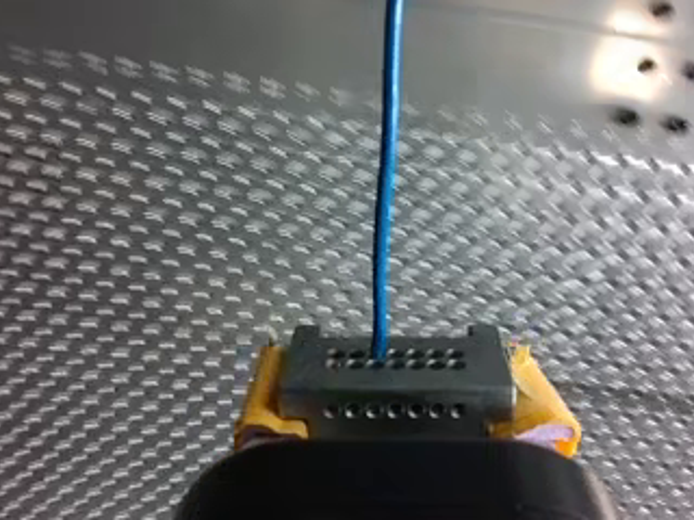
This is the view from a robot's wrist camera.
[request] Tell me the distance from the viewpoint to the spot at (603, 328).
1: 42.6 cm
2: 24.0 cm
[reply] 1
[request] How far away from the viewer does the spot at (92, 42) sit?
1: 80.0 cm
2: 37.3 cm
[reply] 2
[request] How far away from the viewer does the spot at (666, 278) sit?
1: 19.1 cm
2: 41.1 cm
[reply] 2
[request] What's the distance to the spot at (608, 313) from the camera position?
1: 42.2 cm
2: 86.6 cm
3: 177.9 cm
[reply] 1
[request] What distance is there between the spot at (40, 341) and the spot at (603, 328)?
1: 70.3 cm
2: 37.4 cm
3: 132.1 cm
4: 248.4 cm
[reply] 2
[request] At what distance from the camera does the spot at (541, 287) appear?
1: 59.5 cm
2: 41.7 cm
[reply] 2
